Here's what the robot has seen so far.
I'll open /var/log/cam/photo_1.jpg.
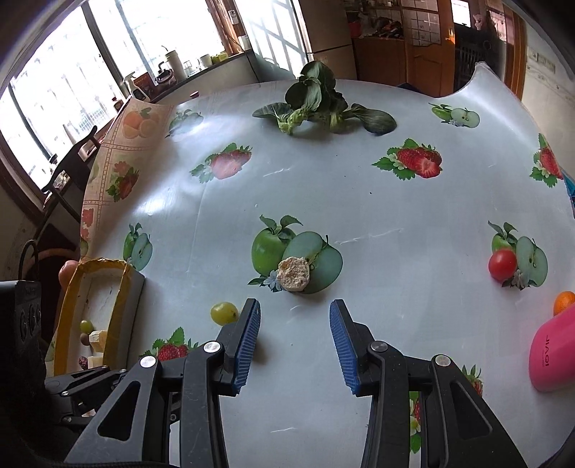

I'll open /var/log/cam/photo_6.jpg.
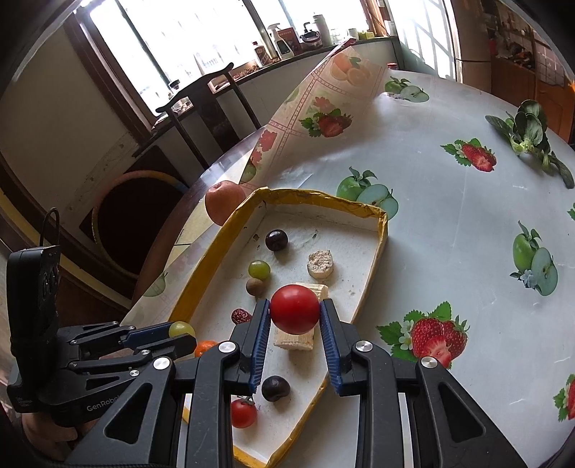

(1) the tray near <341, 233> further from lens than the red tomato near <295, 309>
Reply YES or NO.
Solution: YES.
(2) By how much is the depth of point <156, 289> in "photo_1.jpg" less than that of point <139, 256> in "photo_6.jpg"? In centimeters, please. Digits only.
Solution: 106.3
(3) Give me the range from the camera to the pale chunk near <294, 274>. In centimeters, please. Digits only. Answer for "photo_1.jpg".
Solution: 19.0
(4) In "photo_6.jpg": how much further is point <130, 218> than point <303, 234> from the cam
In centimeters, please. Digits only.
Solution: 82.8
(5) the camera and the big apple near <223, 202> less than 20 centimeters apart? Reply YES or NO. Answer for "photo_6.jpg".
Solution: NO.
